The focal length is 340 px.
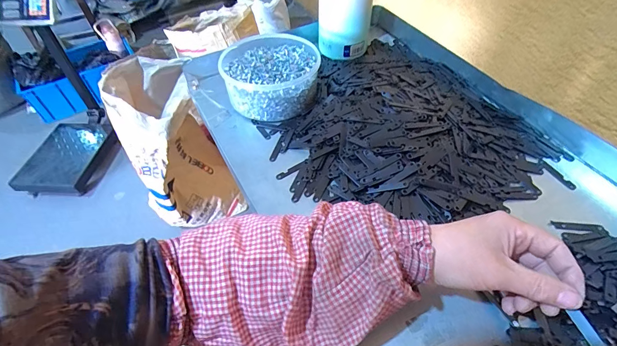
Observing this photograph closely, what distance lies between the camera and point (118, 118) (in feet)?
3.276

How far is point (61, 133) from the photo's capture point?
1655mm

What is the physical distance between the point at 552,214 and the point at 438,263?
0.703ft

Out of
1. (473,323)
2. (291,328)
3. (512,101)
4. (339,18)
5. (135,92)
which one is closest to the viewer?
(291,328)

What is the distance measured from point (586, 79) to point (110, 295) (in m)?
1.368

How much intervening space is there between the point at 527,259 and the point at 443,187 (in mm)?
126

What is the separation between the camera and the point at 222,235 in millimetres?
308

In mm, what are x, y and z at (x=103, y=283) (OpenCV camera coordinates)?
(-149, 81, 246)

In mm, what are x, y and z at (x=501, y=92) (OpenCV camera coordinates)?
(295, -123, 517)

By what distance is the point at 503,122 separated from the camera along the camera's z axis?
0.482m

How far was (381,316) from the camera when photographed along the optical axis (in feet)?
0.923

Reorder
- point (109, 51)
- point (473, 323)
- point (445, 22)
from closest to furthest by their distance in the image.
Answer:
point (473, 323) → point (445, 22) → point (109, 51)

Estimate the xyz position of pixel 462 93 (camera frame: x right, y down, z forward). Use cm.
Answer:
(23.7, -12.2, 52.1)

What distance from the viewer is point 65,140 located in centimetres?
163.6

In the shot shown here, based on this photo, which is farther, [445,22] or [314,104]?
[445,22]

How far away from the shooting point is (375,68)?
1.888ft

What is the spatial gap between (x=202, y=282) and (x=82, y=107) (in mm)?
1792

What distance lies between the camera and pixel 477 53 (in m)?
1.387

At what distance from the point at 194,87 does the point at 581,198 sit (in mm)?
570

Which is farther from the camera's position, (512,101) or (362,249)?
(512,101)

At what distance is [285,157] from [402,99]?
0.185 m

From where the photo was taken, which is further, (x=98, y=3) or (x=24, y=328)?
(x=98, y=3)

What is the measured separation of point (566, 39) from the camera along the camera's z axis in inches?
41.75
